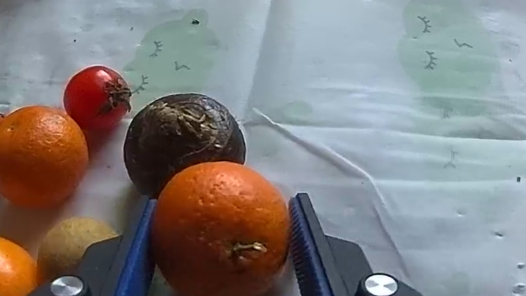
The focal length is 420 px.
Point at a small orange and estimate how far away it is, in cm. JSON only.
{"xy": [35, 152], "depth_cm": 13.3}
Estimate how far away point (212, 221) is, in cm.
9.8
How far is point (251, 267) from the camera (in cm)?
9.7
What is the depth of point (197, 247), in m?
0.097
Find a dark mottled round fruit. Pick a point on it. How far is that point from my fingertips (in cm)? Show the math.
Where the fingertips would meet: pixel (227, 216), depth ≈ 12.9 cm
Dark mottled round fruit: pixel (180, 130), depth ≈ 13.1 cm
Forward = object depth - fingertip depth = 13.1 - 12.9 = 0.2 cm
Right of the fingertips ≈ -1.5 cm
Down from the fingertips ≈ -2.7 cm
Distance = √(forward² + right² + down²) = √(0.2² + (-1.5)² + (-2.7)²) = 3.1 cm
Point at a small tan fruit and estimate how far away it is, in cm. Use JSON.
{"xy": [65, 241], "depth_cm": 11.5}
